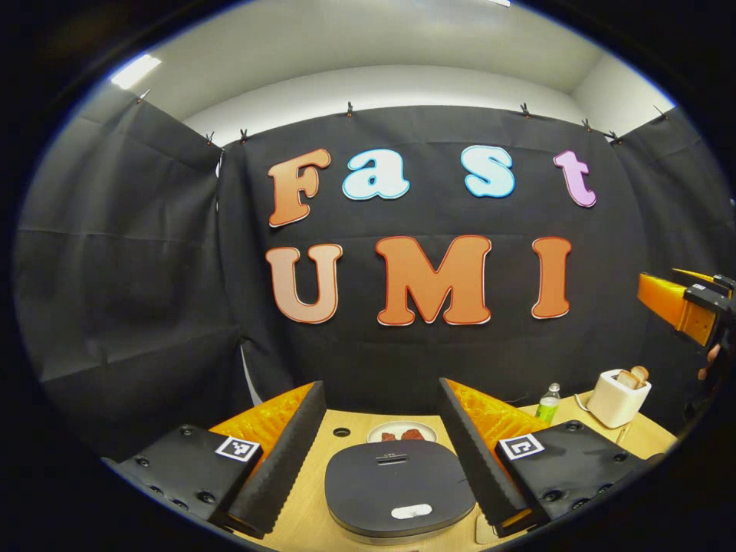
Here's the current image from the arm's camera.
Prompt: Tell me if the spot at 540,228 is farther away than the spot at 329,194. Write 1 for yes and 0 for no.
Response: 0

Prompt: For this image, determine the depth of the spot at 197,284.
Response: The camera is 0.775 m from the spot at 197,284.

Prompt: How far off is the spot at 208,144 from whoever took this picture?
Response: That's 0.835 m.

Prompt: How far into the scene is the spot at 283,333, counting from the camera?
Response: The depth is 0.949 m.

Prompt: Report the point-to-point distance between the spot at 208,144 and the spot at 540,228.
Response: I'd say 1.481 m.

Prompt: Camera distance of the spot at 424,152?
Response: 0.775 m from the camera.

